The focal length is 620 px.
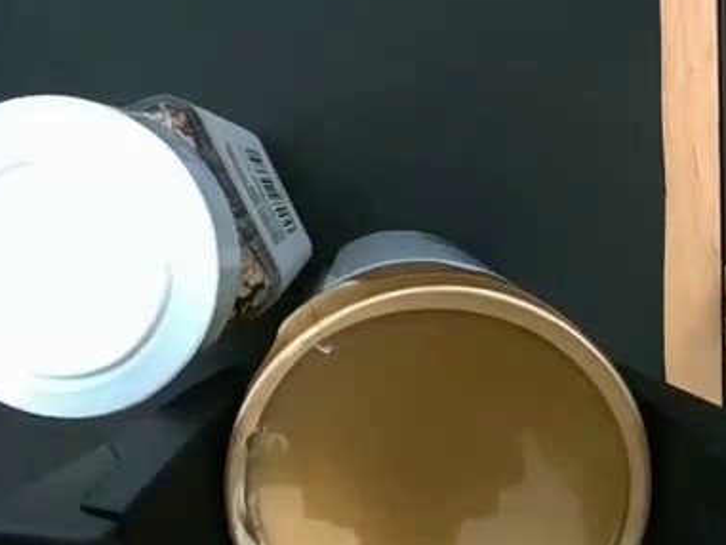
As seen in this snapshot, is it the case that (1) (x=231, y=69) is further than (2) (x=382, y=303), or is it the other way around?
(1) (x=231, y=69)

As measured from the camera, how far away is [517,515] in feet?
0.269

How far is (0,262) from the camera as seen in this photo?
0.266ft

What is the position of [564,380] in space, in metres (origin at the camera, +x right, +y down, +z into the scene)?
(0.026, 0.014, 0.080)

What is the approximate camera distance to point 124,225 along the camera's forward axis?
8.0 cm

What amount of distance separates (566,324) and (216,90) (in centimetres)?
13.7

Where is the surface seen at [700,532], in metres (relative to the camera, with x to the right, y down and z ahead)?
(0.040, 0.031, 0.072)

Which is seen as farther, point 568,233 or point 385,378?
point 568,233

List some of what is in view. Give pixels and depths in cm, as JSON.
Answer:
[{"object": "wooden rail", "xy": [690, 149], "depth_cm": 18.5}, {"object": "white-lidded jar", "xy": [58, 252], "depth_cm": 8.1}, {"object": "tan-topped tub", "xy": [441, 444], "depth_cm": 8.2}]

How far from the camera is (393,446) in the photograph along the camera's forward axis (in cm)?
8.1

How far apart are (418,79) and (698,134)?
85mm

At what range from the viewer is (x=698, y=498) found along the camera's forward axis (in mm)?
72

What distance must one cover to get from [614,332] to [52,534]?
0.177 m

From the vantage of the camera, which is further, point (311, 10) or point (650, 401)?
point (311, 10)

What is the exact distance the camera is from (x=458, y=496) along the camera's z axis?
82 mm

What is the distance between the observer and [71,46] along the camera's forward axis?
17.9 cm

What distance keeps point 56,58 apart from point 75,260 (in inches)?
4.96

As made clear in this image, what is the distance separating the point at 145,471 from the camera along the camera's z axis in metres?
0.065
